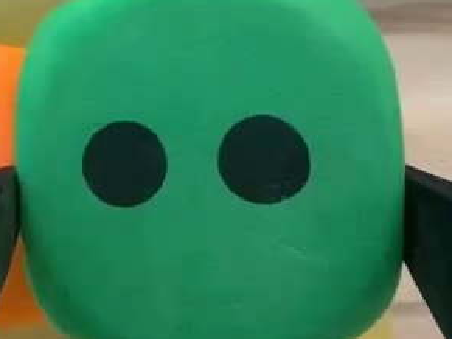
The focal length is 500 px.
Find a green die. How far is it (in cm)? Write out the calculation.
Location: (210, 162)
Endpoints: (21, 183), (402, 161)
Size in pixels = sqrt((402 - 21)^2 + (183 - 161)^2) = 382 px
Physical size: about 7.4 cm
Distance from the camera = focal length * physical size / size in pixels = 500 * 7.4 / 382 = 9.7 cm
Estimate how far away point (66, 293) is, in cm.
9.7
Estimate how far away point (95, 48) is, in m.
0.097
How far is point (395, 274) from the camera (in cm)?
9.6
